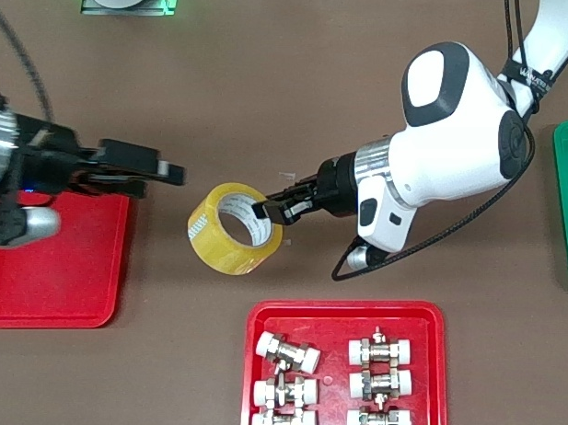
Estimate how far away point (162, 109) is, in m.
1.192
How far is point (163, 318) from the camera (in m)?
1.059
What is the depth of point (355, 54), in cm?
122.9
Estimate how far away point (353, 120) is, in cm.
118.7
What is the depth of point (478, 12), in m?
1.265
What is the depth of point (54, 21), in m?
1.261
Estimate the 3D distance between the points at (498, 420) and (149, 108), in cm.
87.8
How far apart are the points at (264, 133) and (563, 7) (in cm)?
65.4
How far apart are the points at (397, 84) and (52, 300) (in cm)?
76.1
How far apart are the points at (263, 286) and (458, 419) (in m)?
0.408
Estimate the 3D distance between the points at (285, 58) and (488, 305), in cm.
63.9
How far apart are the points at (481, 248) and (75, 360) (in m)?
0.741
